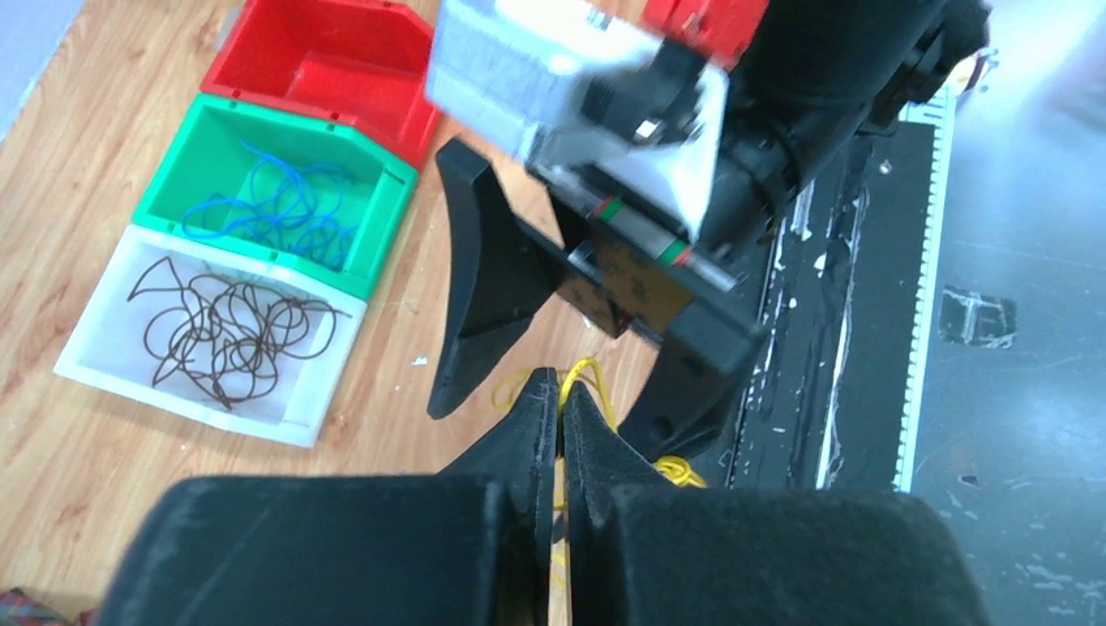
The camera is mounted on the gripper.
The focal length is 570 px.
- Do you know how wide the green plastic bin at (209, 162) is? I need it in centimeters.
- Looks like 12.1 cm.
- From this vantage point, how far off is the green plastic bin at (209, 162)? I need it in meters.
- The depth is 0.472 m.
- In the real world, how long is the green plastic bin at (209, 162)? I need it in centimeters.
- It's 18.6 cm long.
